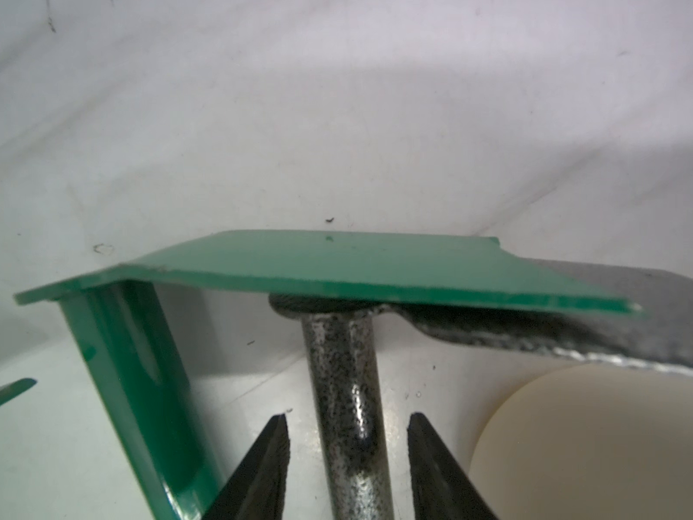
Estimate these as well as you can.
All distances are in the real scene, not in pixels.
> Q: distance between the spot at pixel (157, 180) and the spot at pixel (182, 164)?
0.010 m
> does the spot at pixel (161, 213) sit further than 0.2 m away from the lens
no
> Estimate the camera's range to the spot at pixel (182, 164).
0.095 m
> Give the 3D distance separating the spot at pixel (75, 235) and the spot at pixel (145, 29).
0.066 m
